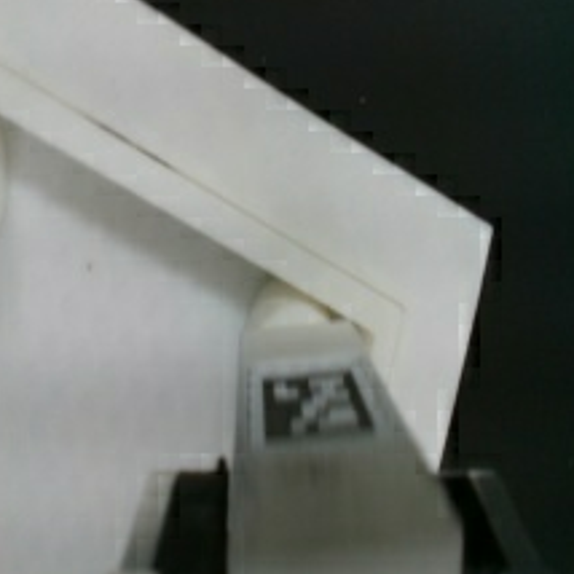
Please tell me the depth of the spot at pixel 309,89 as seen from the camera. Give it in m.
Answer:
About 0.14 m.
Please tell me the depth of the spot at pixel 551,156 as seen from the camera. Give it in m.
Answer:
About 0.15 m.
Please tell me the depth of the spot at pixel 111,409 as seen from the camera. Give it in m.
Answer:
About 0.15 m.
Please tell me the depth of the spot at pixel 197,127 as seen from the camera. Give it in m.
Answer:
About 0.11 m.
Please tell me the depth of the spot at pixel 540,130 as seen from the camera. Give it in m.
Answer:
About 0.15 m.
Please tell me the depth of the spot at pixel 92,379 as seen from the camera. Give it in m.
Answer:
About 0.15 m.
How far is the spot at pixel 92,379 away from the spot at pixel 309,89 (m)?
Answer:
About 0.09 m.
